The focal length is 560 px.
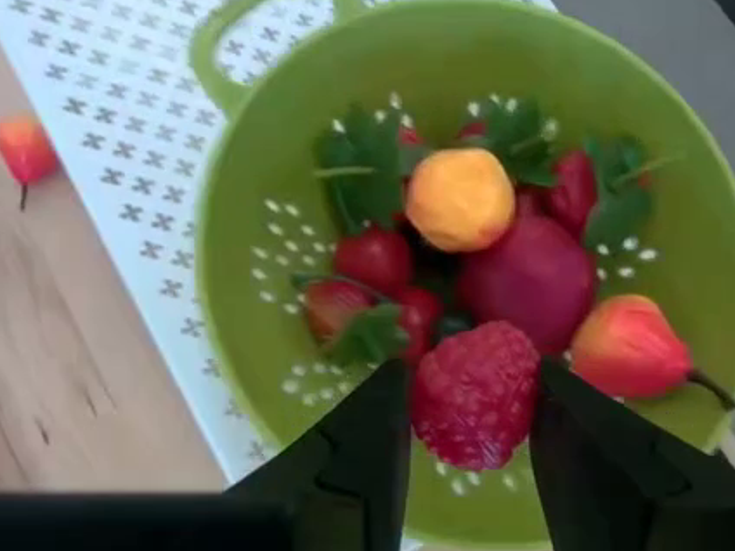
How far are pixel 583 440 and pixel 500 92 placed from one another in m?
0.135

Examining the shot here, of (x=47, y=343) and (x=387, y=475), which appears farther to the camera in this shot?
(x=47, y=343)

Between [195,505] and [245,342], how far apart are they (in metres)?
0.112

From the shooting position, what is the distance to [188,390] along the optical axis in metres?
0.195

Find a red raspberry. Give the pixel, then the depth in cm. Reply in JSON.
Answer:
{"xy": [472, 390], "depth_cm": 8.9}

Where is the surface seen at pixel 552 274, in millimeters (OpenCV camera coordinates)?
(54, 0, 161)

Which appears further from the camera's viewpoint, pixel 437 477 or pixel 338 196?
pixel 338 196

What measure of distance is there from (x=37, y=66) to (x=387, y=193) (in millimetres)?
149

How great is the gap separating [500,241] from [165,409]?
0.765ft

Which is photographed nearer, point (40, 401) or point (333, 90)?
point (333, 90)

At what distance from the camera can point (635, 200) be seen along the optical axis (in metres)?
0.169

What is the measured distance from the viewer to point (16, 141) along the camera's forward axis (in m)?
0.330

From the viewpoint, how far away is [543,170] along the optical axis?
0.173 metres

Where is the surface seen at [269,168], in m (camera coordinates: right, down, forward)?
(-0.027, -0.030, 0.162)

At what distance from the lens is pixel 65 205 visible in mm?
349

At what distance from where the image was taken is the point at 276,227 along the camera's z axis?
6.92 inches

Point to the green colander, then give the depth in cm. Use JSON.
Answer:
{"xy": [694, 248], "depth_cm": 16.0}

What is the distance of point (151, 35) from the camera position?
0.759ft

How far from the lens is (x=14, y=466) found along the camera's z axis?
1.010 ft
